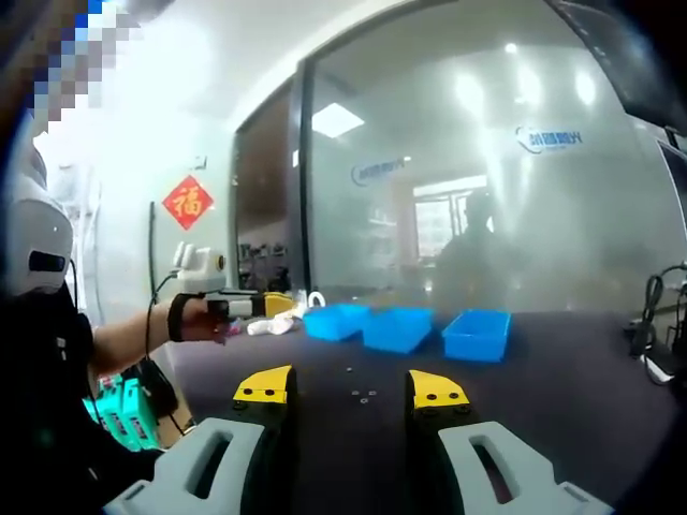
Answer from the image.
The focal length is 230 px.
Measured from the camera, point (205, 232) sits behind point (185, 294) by 126 cm.
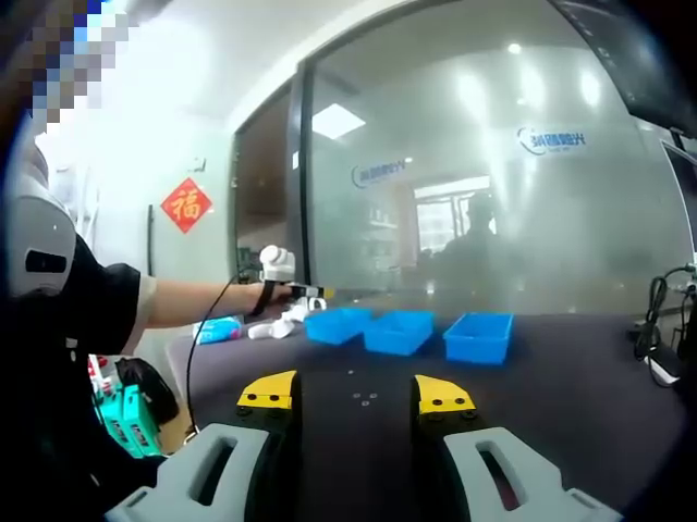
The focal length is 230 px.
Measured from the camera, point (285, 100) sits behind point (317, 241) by 17 cm.
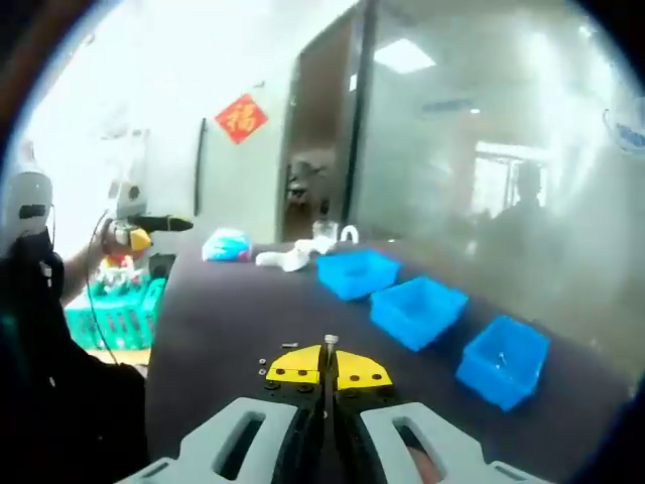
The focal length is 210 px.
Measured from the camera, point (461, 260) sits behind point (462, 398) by 35 cm.
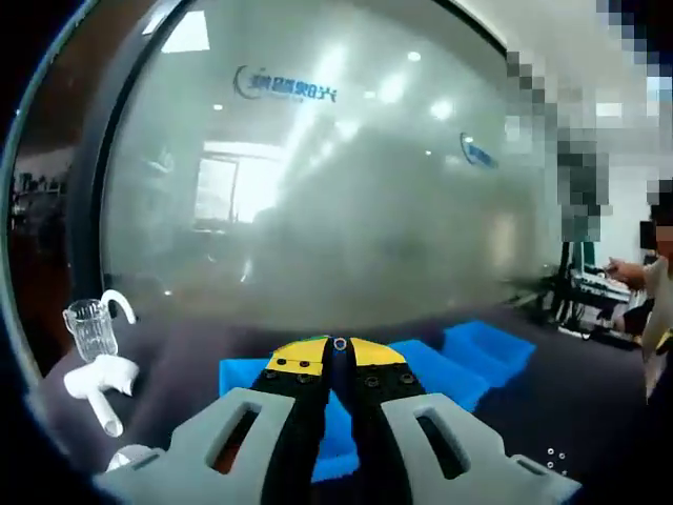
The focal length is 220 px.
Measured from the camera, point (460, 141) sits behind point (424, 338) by 9 cm.
